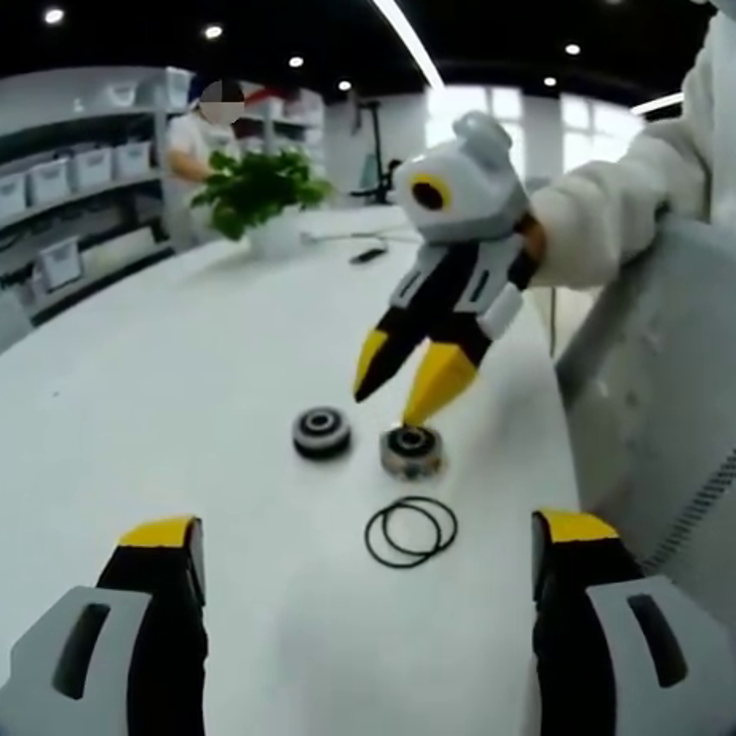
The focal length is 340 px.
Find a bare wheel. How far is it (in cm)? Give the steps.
Position in the image: (412, 451)
Endpoints: (380, 451), (441, 451)
Span in pixels = 441 - 380 = 61 px
Physical span ≈ 3.9 cm
Distance from the camera = focal length · physical span / span in pixels = 340 · 3.9 / 61 = 21.7 cm
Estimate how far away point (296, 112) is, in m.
3.228
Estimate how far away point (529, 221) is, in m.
0.201
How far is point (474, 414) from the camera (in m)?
0.263
